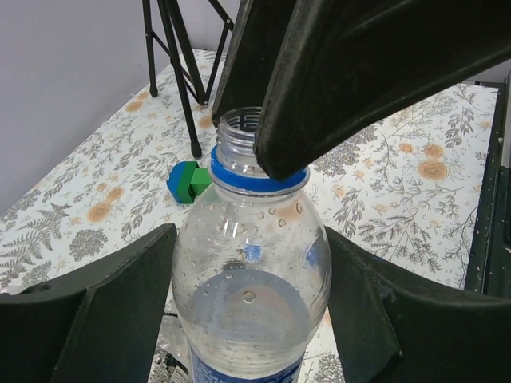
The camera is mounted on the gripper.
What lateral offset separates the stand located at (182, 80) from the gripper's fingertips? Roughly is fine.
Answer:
From here, 11 cm left.
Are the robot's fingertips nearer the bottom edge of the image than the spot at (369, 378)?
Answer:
No.
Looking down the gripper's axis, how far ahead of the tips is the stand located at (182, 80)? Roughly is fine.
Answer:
The stand located at (182, 80): 38 cm.
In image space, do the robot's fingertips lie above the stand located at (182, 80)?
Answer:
No.
